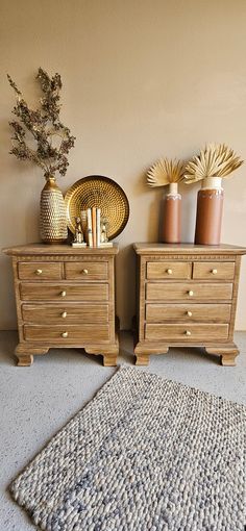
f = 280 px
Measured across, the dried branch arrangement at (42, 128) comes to 0.31 meters.
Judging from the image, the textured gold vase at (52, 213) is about 0.36 meters long.
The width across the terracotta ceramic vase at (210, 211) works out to 0.13 meters.
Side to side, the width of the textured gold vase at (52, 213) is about 0.14 meters.
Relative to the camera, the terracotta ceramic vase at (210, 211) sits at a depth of 1.49 meters.
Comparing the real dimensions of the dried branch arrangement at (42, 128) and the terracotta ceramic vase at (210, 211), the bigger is the dried branch arrangement.
